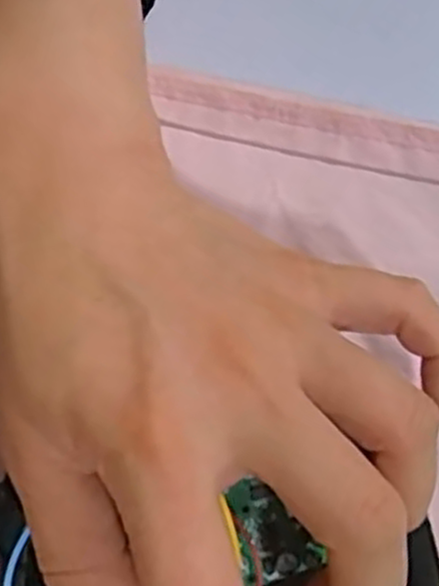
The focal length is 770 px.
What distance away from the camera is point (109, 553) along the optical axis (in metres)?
0.202

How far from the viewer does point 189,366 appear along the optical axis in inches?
7.31

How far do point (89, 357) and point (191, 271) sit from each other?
0.034 metres

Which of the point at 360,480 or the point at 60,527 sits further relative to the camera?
the point at 60,527

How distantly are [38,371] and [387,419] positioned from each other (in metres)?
0.085

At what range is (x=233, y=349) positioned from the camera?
0.190 m

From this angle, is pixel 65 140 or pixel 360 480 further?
pixel 65 140

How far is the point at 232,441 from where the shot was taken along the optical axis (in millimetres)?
184

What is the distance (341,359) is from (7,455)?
0.088 meters

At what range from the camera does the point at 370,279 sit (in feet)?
0.711

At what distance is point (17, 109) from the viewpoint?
216 millimetres

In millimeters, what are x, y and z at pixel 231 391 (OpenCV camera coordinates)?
(3, 23, 185)

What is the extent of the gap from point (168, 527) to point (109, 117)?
0.114 metres

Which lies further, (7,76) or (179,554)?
(7,76)

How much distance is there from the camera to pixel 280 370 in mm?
191

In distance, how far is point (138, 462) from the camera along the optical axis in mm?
180

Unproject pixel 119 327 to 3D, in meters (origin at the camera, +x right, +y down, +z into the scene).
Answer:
(-0.024, 0.008, 0.191)

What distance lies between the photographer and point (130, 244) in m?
0.203

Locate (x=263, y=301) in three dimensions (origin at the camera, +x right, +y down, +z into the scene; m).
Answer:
(0.012, 0.002, 0.203)

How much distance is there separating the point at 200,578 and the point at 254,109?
0.174 metres

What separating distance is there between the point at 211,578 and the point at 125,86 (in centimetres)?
13.8
